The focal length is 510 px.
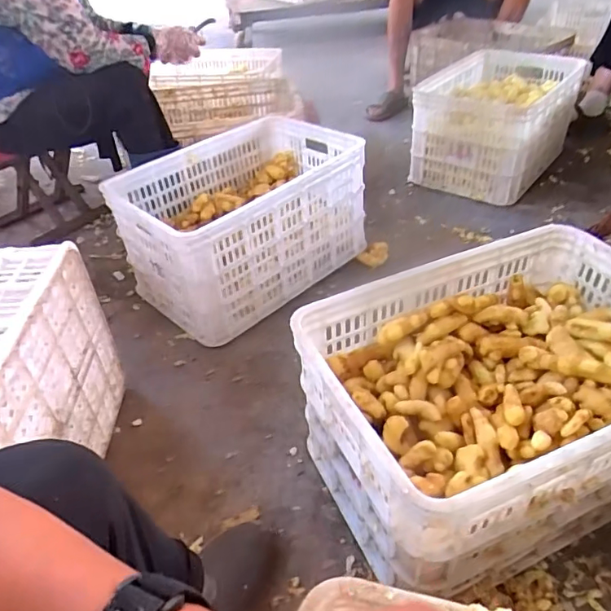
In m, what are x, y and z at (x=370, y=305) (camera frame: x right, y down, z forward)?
(0.099, 0.001, 0.783)

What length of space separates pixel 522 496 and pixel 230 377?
0.632 meters

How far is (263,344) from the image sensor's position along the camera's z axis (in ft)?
3.586

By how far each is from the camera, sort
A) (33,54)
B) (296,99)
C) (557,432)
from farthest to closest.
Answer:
1. (296,99)
2. (33,54)
3. (557,432)

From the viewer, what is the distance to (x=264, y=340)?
110.6 cm

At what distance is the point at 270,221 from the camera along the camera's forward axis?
106.0 centimetres

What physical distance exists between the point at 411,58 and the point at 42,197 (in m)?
1.475

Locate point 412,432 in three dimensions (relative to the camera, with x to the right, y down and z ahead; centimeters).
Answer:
(15.0, 17.9, 72.2)

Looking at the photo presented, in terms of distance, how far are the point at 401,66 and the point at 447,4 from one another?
0.447 m

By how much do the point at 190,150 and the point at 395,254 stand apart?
0.592 meters

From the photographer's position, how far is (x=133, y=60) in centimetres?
122.9

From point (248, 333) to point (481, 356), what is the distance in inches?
20.48

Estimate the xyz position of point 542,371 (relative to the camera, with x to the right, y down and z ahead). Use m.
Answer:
(0.350, 0.097, 0.760)

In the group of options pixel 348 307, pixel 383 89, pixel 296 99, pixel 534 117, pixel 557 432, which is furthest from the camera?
pixel 383 89

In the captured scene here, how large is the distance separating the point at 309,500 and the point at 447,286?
0.412 meters

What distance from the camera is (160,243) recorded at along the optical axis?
1.028 m

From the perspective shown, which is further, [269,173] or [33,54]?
[269,173]

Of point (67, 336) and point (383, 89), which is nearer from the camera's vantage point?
point (67, 336)

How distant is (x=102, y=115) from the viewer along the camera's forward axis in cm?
127.3

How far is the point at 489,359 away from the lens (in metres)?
0.793

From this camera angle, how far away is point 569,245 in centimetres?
85.3

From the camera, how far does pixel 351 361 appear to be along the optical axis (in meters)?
0.817

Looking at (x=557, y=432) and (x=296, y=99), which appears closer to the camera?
(x=557, y=432)
